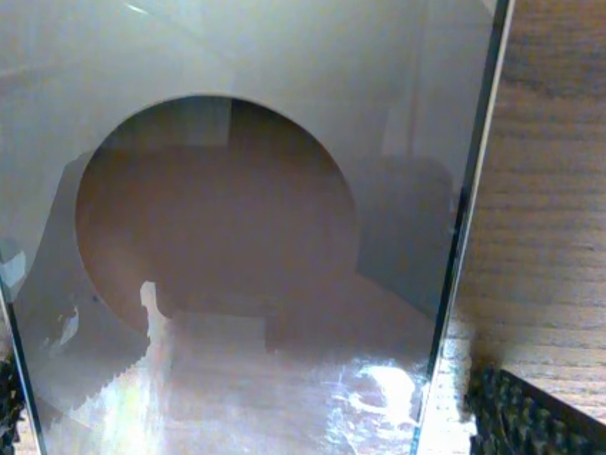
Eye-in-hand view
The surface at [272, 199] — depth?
0.070 m
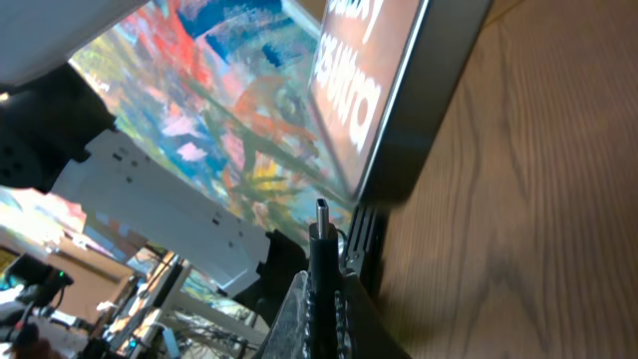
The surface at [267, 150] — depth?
1.129 m
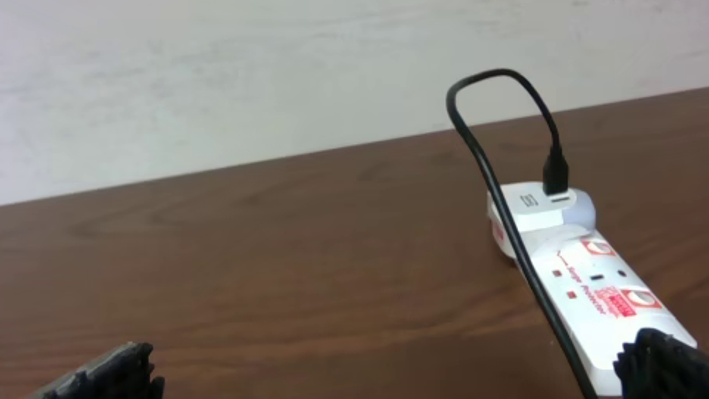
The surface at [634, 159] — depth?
0.474 m
